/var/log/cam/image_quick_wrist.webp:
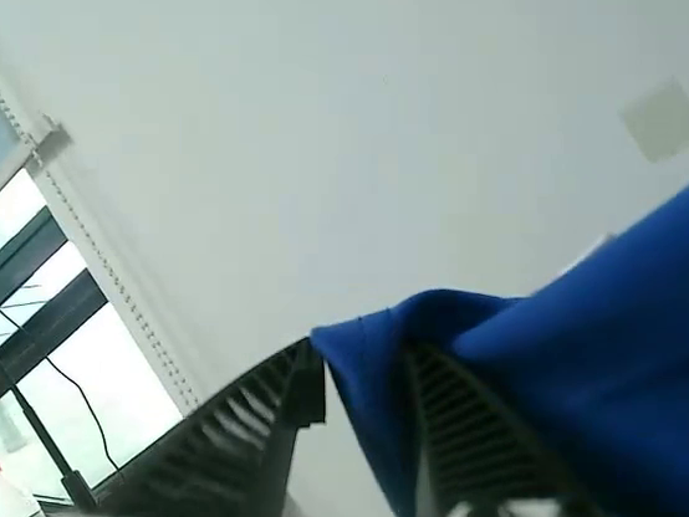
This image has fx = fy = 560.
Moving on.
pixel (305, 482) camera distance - 635 mm
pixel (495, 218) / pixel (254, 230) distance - 283 mm
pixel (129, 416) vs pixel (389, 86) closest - Pixel (389, 86)
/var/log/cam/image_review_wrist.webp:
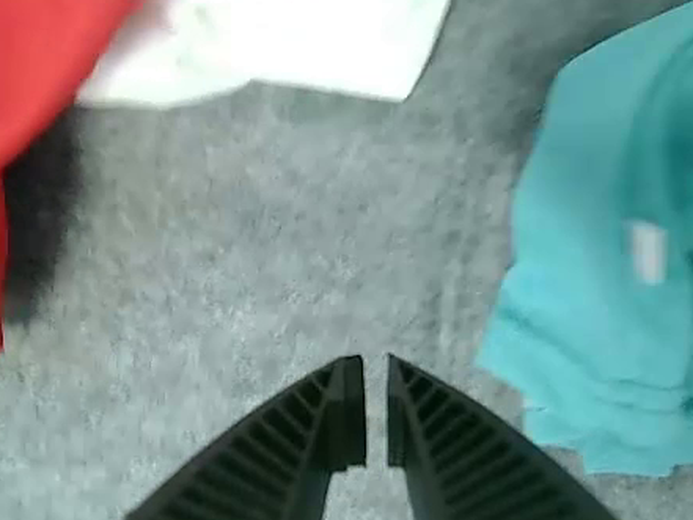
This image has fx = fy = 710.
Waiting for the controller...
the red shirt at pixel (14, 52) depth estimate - 193 mm
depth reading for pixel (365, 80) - 221 mm
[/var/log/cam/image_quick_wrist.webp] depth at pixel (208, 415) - 102 mm
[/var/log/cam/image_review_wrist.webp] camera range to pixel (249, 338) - 250 mm
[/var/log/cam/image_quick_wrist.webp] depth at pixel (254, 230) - 679 mm
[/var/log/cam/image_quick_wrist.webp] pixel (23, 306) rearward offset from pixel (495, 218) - 1611 mm
